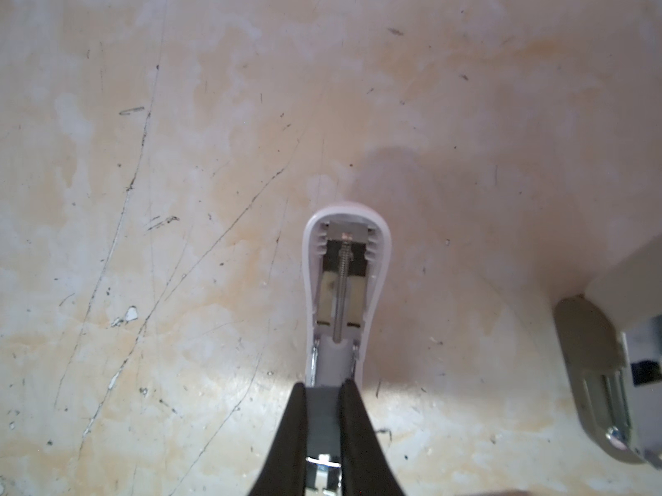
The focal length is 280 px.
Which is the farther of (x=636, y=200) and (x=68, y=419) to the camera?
(x=68, y=419)

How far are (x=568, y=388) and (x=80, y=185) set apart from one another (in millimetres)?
236

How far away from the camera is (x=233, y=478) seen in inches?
5.21

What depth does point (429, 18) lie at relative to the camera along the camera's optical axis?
0.381 ft

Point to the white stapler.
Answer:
[346,257]

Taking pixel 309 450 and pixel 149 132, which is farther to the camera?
pixel 149 132

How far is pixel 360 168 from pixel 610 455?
0.14m

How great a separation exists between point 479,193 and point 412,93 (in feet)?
0.16

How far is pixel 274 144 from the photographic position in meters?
0.12

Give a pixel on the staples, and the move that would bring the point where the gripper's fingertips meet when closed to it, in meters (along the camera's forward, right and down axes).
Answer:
[324,412], offset (-0.008, 0.002, -0.001)

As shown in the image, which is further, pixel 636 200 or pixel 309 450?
pixel 636 200

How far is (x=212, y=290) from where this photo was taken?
128 mm

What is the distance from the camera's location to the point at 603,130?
11.4cm

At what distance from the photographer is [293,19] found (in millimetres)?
120

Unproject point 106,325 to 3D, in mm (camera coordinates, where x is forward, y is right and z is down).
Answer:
(133, -110, 36)

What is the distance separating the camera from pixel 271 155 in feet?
0.41

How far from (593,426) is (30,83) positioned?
0.944ft

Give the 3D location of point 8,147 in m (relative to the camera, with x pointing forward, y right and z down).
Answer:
(0.131, -0.161, -0.047)

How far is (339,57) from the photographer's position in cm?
11.9
